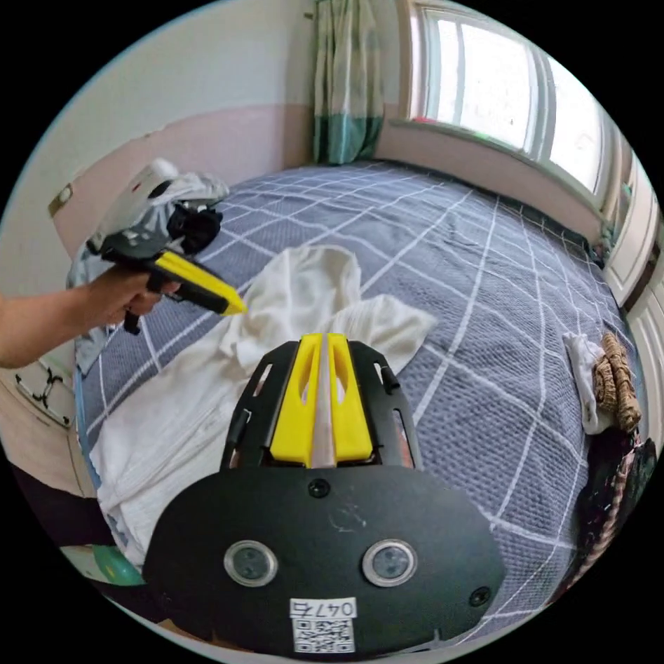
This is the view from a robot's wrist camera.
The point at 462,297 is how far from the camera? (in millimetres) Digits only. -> 318
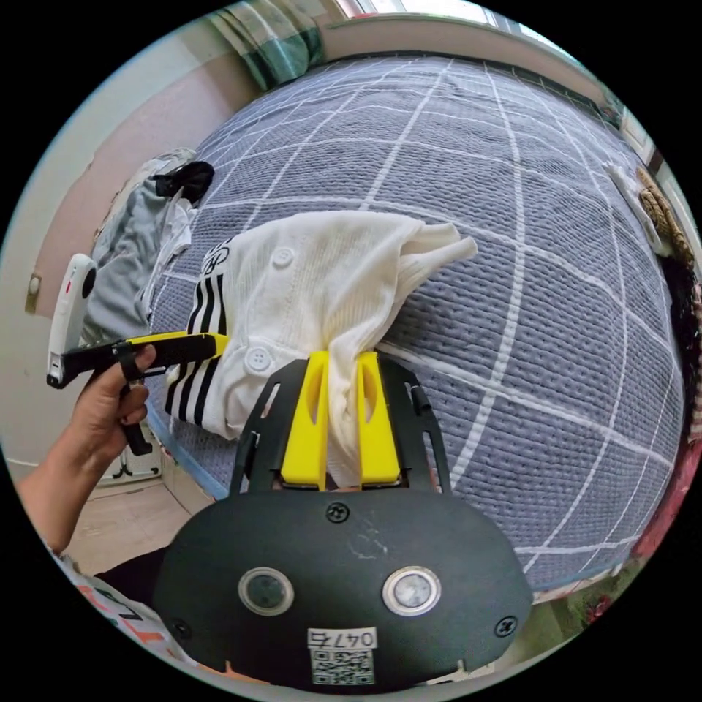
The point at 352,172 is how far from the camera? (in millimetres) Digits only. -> 209
